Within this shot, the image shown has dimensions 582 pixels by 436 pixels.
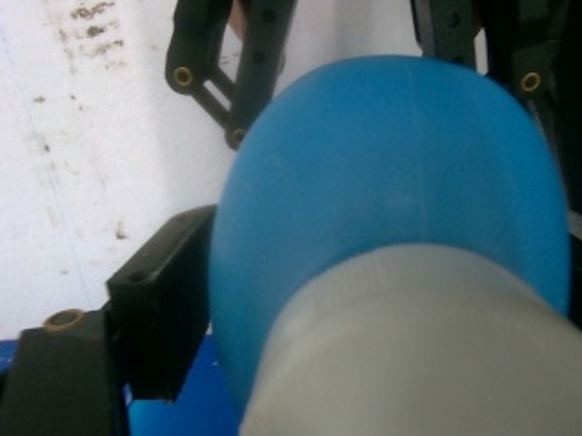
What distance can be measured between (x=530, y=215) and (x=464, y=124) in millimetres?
22

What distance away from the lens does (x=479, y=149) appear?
7.5 cm

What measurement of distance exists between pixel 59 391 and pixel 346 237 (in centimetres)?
5.3

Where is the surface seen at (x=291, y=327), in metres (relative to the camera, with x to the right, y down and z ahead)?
(0.000, 0.017, 0.061)

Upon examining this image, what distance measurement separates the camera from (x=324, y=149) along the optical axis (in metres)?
0.078

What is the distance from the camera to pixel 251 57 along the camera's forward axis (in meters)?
0.111

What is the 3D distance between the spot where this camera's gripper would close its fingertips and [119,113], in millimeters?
215

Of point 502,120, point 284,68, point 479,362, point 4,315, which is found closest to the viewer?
point 479,362

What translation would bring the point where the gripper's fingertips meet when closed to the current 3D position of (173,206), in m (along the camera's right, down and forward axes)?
(-0.099, -0.016, 0.170)

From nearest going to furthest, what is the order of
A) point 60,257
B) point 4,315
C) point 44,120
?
point 44,120, point 60,257, point 4,315

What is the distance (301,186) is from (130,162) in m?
0.229

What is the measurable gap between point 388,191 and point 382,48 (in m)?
0.191

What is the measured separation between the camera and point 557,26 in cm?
31.8

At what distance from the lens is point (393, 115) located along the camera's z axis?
0.077 m

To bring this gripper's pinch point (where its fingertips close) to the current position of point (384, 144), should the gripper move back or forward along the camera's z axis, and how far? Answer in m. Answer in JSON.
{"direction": "back", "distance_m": 0.037}

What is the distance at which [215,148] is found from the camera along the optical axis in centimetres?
26.6

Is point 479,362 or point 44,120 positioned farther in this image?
point 44,120

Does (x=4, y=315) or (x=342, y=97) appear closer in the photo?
(x=342, y=97)

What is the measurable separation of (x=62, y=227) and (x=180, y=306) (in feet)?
0.812

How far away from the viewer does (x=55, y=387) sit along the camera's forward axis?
6.5 centimetres

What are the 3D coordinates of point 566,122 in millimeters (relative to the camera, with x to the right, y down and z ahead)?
(237, -82, 322)

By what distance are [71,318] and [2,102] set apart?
25.9 centimetres

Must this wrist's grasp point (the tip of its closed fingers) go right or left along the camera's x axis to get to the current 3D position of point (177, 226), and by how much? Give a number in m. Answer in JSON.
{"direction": "left", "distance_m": 0.048}

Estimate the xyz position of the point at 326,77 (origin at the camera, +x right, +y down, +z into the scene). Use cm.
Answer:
(0.8, -3.0, 8.4)

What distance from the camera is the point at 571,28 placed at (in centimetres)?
30.6

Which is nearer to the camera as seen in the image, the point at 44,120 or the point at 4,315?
the point at 44,120

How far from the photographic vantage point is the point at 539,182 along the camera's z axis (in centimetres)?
7.7
